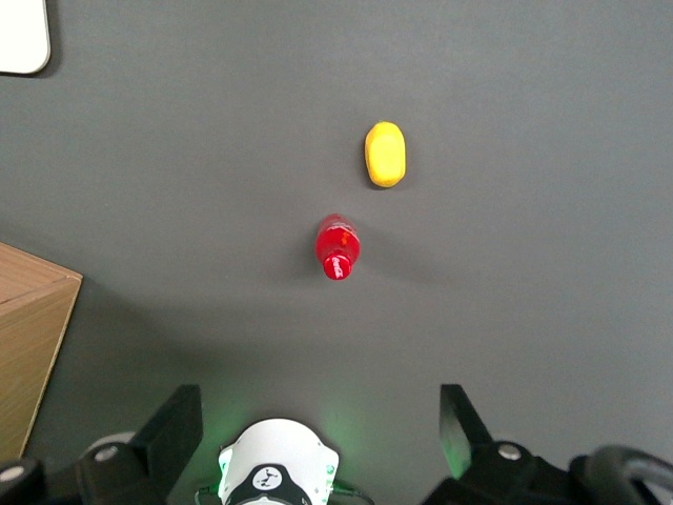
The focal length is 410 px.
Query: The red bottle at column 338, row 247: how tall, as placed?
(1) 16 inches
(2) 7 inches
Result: (2) 7 inches
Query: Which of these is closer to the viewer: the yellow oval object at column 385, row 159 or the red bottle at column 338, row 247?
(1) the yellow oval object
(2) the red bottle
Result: (2) the red bottle
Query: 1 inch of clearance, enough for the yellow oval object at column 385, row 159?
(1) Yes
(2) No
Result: (2) No
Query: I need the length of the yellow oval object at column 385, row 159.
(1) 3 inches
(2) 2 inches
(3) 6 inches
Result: (1) 3 inches
